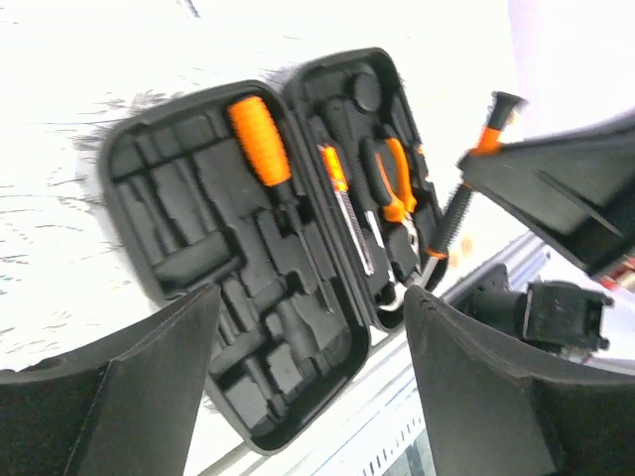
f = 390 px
Query: Compared with the jaws, is the orange-handled screwdriver at (260, 139) on the left or the right?
Result: left
Query: In the approach direction, what's the distance between the fingertips and the orange-handled screwdriver at (260, 139)? [millimetres]
Result: around 150 millimeters
